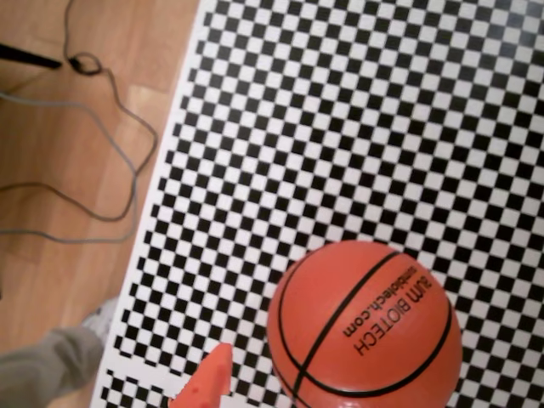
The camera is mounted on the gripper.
Operator: Give me the direct distance from the point at column 518, row 374 to the point at column 393, row 316.
1. 179 millimeters 2. 100 millimeters
Robot: 2
Operator: Can you tell how far the point at column 442, row 201 is from the camera?
1. 127 millimeters 2. 515 millimeters 3. 256 millimeters 4. 63 millimeters
Robot: 1
Operator: distance from camera to the point at column 125, row 394?
1. 99 millimeters 2. 145 millimeters
Robot: 2
Operator: Along the viewing direction, how far away is the point at column 393, row 316?
1. 51 millimeters 2. 35 millimeters 3. 74 millimeters
Robot: 3
